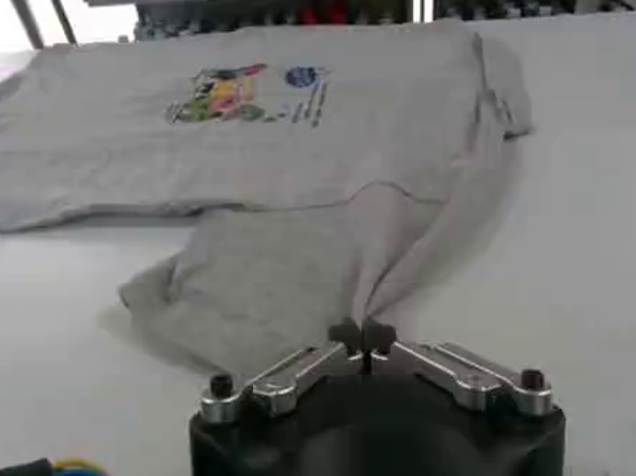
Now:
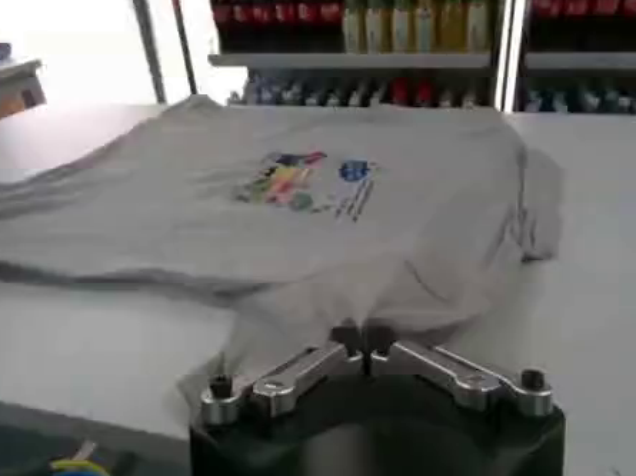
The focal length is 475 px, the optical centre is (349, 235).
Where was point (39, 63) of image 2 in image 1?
out of view
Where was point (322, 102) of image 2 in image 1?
[230, 30]
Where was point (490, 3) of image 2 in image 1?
out of view
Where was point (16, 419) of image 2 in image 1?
out of view
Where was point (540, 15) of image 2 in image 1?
out of view
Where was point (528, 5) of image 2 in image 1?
out of view
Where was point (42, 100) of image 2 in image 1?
out of view
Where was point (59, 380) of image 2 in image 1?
out of view
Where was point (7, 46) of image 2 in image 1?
out of view
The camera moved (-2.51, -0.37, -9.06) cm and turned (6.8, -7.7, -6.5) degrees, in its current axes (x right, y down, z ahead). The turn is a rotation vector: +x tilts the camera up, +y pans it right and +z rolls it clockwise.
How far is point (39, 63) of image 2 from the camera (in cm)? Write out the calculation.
In image 1: out of view, so can't triangulate
Depth ≈ 131.4 cm
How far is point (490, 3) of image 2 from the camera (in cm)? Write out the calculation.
In image 1: out of view, so can't triangulate
Depth ≈ 129.0 cm
